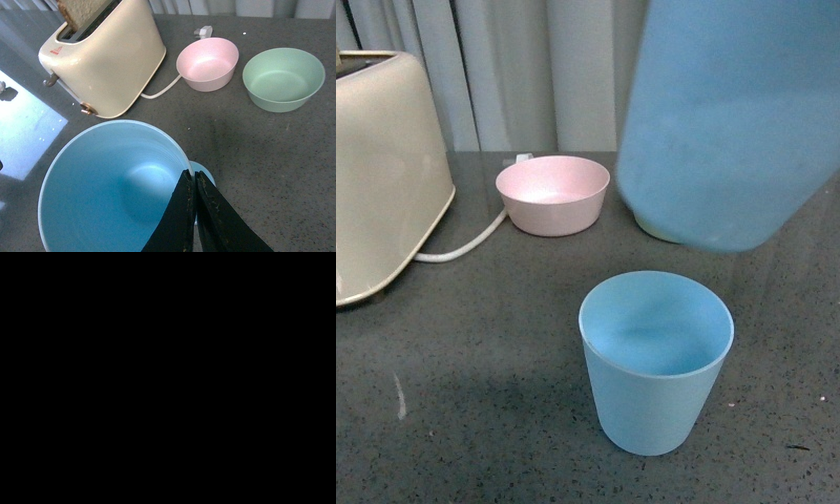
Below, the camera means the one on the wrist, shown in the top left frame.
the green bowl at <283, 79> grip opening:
119 mm.
